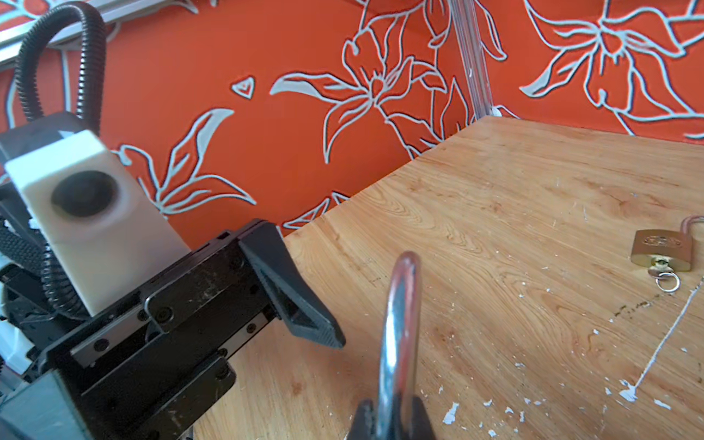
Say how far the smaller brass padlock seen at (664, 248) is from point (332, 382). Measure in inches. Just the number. 14.2
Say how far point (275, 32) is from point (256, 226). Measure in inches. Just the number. 22.1
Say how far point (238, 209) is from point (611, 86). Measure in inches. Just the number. 27.4
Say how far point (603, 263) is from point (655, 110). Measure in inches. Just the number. 12.3
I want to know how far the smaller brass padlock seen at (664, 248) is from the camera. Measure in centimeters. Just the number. 33.2
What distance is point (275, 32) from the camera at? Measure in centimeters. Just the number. 66.7
